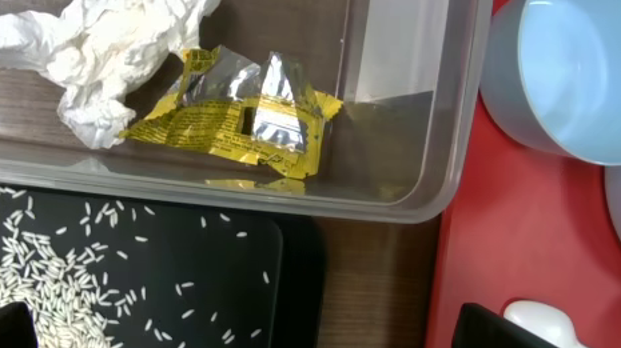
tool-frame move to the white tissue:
left: 6.7 centimetres, up: 3.6 centimetres, forward: 12.6 centimetres
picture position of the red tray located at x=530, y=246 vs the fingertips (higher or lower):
higher
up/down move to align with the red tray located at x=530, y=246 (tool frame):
down: 9.2 centimetres
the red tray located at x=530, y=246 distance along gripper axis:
15.6 centimetres
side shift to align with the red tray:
right: 18.2 centimetres
